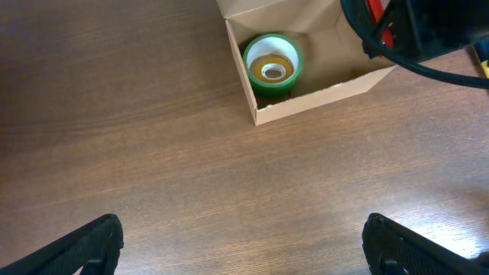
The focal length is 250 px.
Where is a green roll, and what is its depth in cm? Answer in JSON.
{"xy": [272, 58], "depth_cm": 41.3}
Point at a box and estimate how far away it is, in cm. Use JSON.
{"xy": [340, 75], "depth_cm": 41.9}
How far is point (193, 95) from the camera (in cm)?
43.0
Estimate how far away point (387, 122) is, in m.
0.399
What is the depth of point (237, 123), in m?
0.415
